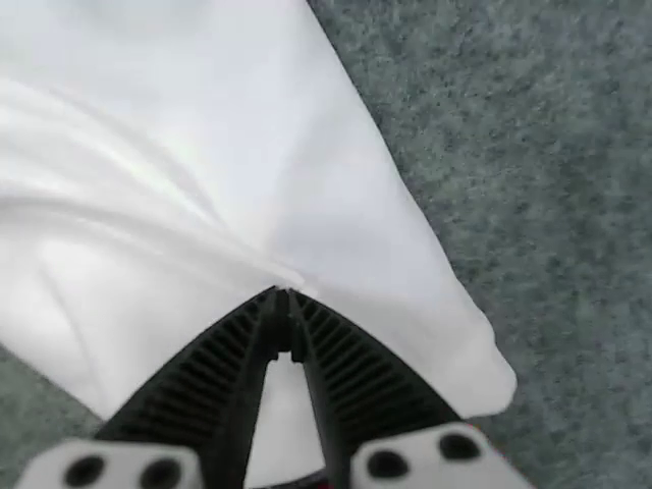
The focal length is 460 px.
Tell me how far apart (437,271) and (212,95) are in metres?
0.09

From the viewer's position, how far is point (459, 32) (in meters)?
0.13

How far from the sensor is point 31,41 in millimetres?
121

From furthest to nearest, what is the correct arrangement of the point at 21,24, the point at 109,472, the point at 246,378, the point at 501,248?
the point at 501,248 > the point at 21,24 > the point at 246,378 > the point at 109,472

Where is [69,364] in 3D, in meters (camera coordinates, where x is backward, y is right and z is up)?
(-0.152, -0.082, -0.042)

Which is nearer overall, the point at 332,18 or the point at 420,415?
the point at 420,415

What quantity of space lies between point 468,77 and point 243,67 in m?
0.06

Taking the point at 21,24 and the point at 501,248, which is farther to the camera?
the point at 501,248

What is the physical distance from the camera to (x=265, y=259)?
143mm

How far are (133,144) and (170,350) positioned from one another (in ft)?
0.22

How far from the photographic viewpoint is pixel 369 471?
7.2 cm

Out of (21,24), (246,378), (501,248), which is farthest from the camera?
(501,248)

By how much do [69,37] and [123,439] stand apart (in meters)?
0.10

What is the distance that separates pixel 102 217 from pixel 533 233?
0.14 meters

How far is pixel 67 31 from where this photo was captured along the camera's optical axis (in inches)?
4.75

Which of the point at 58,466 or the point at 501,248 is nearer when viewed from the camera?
the point at 58,466

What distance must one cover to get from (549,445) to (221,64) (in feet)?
0.64

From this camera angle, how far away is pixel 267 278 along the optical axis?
14.5 centimetres

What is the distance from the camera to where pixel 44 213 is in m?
0.14

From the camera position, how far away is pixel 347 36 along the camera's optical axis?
0.415 feet

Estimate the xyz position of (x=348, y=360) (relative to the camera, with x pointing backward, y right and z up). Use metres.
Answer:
(-0.101, 0.006, -0.027)

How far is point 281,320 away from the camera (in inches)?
4.65

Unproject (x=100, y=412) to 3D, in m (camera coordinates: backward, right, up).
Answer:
(-0.160, -0.076, -0.060)
